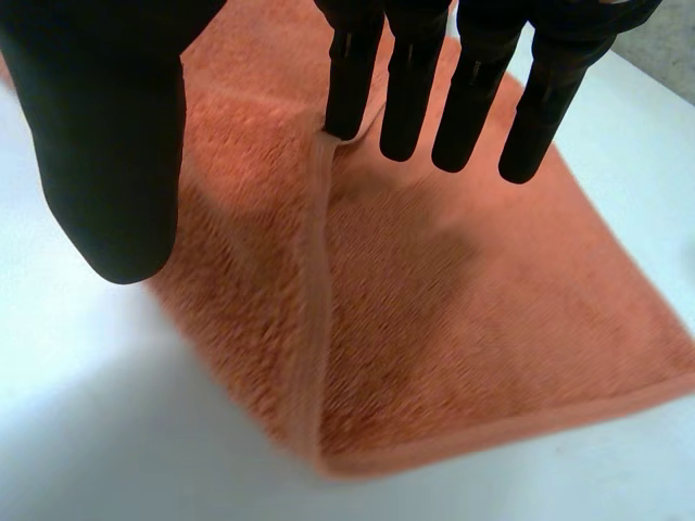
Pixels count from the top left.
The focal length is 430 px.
Query: Checking: how far is the point at [643, 283] from the point at [554, 431] in millimeters?
Result: 108
Query: Can you tell how far the point at [643, 283] is from the camera in millimeters?
Result: 214
Query: How far into the scene is the point at [545, 274], counting from the camera in millimeters?
Result: 197
Query: Looking at this photo, is the point at [197, 411] or the point at [402, 358] farther from where the picture was taken?
Result: point at [402, 358]
Query: How far off is the point at [554, 431] from whoever took this picture in millimeters?
Result: 155
